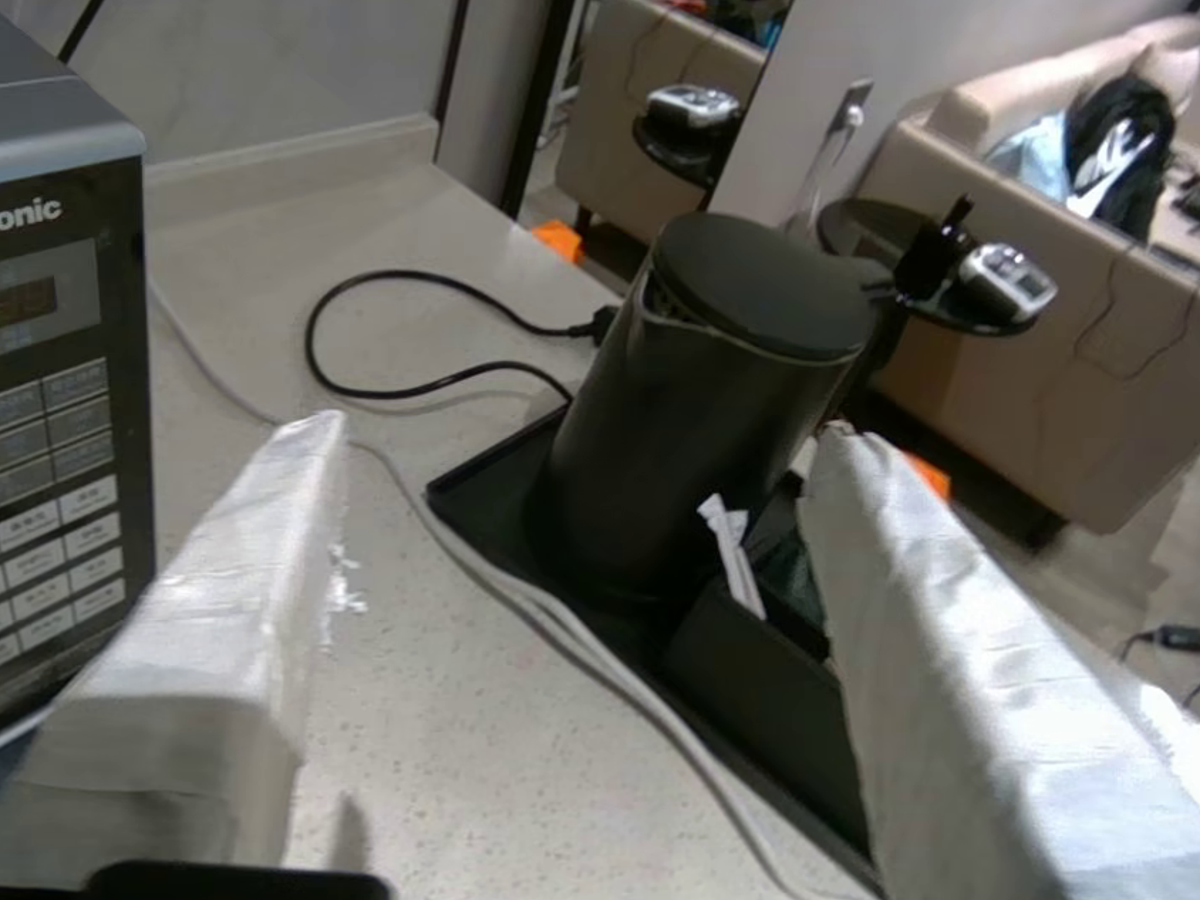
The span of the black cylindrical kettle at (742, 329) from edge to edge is 11.1 centimetres.
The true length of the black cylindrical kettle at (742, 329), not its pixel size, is 22.4 centimetres.
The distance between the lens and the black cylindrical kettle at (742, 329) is 41.7 centimetres.
